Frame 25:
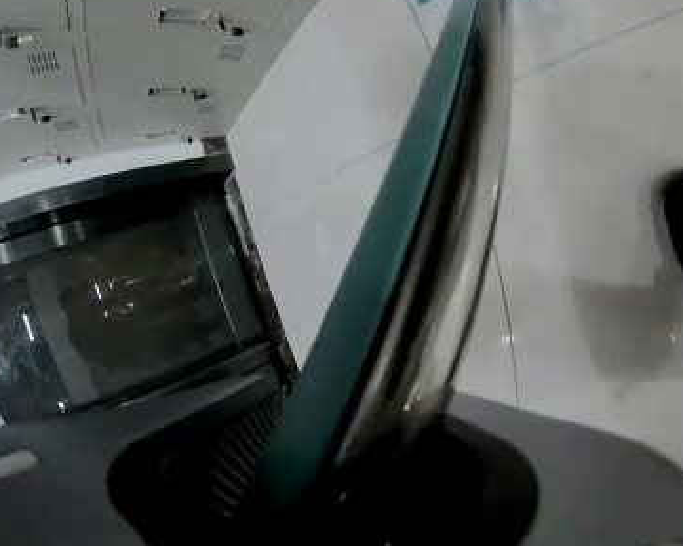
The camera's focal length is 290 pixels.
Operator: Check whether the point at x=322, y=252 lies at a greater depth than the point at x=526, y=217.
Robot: Yes.
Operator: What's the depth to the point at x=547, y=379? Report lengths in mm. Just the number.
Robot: 395
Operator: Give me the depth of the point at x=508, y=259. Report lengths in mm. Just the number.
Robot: 390
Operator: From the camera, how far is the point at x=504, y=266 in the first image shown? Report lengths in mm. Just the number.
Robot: 398
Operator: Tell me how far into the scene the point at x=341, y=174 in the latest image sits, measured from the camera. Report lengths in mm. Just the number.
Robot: 596
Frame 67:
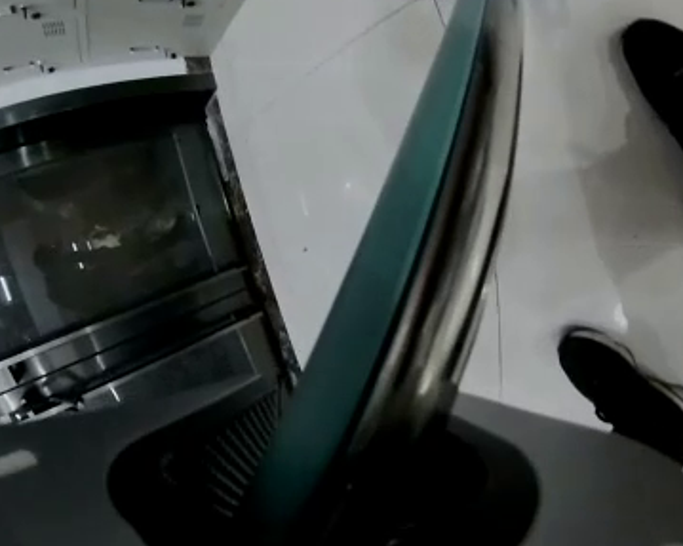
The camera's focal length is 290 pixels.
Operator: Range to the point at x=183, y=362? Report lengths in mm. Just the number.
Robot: 1092
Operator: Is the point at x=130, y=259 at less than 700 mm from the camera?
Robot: No.
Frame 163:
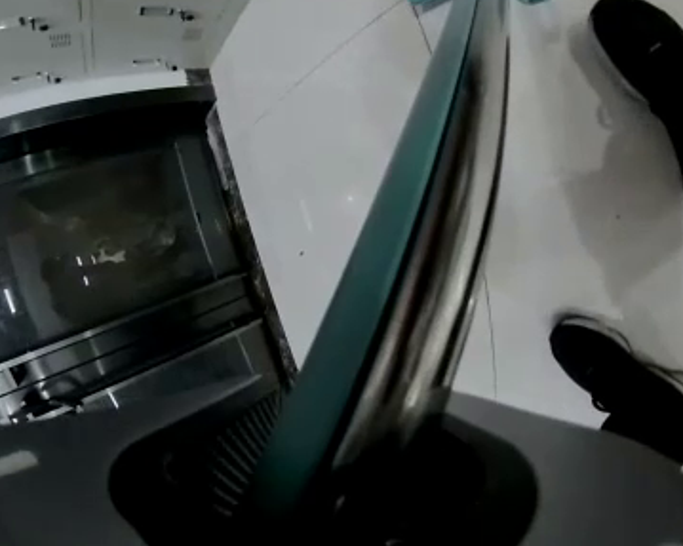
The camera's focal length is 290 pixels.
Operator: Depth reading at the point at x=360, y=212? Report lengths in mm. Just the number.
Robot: 634
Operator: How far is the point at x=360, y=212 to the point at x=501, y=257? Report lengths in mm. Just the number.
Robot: 314
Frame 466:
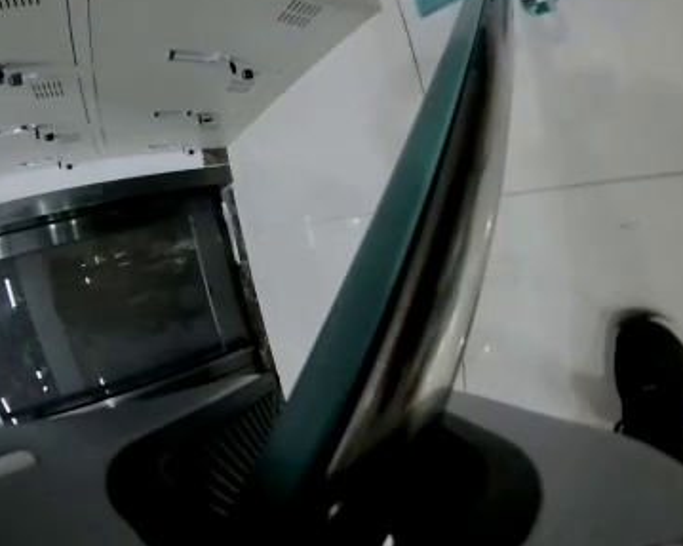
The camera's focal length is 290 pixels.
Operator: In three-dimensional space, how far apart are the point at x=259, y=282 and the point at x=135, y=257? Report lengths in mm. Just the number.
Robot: 546
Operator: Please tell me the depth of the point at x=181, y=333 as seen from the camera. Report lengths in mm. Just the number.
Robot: 1177
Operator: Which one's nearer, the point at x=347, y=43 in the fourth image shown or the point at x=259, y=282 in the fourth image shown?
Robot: point at x=347, y=43 in the fourth image shown
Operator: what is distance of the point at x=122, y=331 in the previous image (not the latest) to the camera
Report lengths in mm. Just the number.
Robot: 962
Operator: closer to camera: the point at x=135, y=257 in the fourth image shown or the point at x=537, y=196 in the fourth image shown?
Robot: point at x=537, y=196 in the fourth image shown
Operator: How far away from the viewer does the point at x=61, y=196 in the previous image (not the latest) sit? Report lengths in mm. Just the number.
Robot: 802
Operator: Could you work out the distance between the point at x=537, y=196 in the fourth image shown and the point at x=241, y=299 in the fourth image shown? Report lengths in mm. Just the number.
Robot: 1280
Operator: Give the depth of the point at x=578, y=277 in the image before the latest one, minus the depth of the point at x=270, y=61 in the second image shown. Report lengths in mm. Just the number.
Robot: -295
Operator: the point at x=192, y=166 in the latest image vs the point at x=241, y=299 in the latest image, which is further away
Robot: point at x=241, y=299 in the latest image
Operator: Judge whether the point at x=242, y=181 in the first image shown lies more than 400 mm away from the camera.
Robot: Yes.
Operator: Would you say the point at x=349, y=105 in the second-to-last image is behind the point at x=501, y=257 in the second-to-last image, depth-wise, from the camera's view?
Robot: Yes.
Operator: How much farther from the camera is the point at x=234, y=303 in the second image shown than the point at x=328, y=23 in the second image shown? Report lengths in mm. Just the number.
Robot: 797
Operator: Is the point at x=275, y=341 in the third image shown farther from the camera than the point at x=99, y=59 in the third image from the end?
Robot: Yes.
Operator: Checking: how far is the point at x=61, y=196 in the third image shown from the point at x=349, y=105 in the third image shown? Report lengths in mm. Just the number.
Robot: 1142
